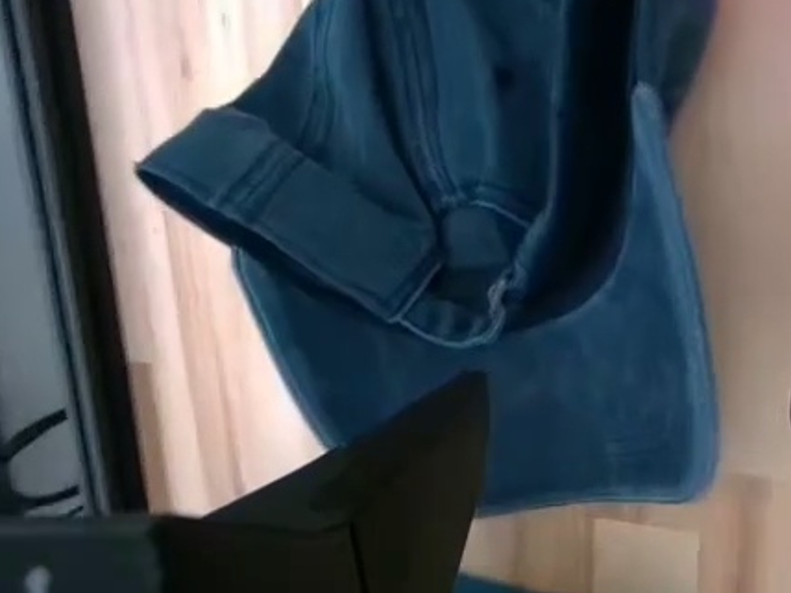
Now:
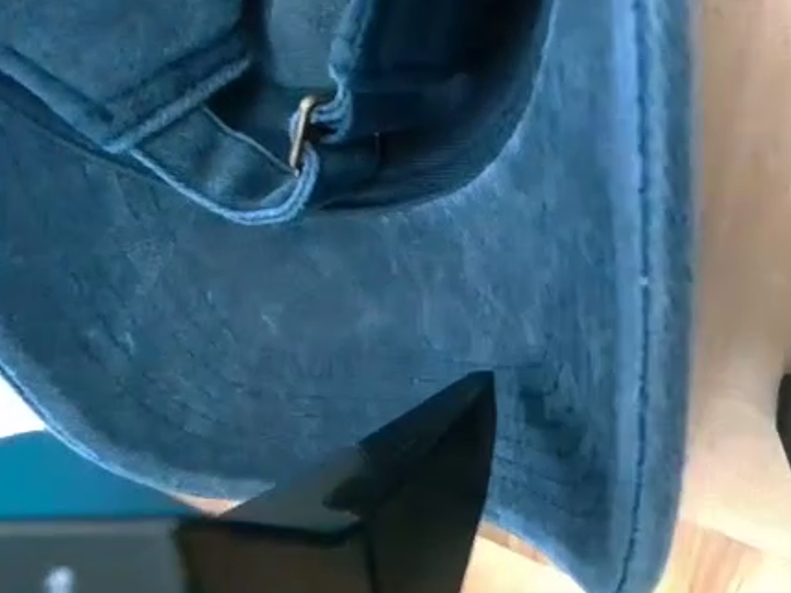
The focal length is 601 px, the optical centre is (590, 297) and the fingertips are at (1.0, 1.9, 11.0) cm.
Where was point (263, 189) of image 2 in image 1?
[466, 328]
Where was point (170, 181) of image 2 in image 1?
[418, 332]
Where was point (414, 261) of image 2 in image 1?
[551, 353]
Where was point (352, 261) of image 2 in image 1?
[514, 359]
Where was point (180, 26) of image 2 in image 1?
[414, 253]
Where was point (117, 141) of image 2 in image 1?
[394, 316]
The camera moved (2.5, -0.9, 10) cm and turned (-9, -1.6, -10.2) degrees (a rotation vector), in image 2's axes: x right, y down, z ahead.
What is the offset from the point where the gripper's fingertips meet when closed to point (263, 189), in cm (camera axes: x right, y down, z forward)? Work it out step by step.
Match in image 1: (466, 328)
Lens distortion: small
Corrected for the turn = (466, 328) rotated by (9, 1.6, 10.2) degrees = (487, 213)
Disparity in x = 487 - 263 = 224 px
Pixels from centre = 487 - 590 = -103 px
Depth = (focal length * move right - pixels from centre * move ahead) / disparity = (601 * 2.5 - (-103) * 10) / 224 = (1502.5 - (-1030)) / 224 = 2532.5 / 224 = 11.3 cm
Right of the camera = (x - centre x) * depth / focal length = (263 - 590) * 11.3 / 601 = -6.1 cm
Down from the camera = (y - centre y) * depth / focal length = (189 - 297) * 11.3 / 601 = -2.0 cm
Offset = (right, down, depth) - fingertips = (-6.1, -2.0, 11.3) - (1.0, 1.9, 11.0) = (-7.1, -3.9, 0.3) cm
Between the fingers? no
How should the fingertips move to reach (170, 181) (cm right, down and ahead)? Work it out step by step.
Match in image 1: (418, 332)
Lens distortion: small
Corrected for the turn = (418, 332) rotated by (9, 1.6, 10.2) degrees = (440, 208)
Disparity in x = 440 - 170 = 270 px
Pixels from centre = 440 - 590 = -150 px
Depth = (focal length * move right - pixels from centre * move ahead) / disparity = (601 * 2.5 - (-150) * 10) / 270 = (1502.5 - (-1500)) / 270 = 3002.5 / 270 = 11.1 cm
Right of the camera: about -7.9 cm
Down from the camera: about -2.2 cm
Offset = (right, down, depth) - fingertips = (-7.9, -2.2, 11.1) - (1.0, 1.9, 11.0) = (-8.9, -4.1, 0.1) cm
Between the fingers? no
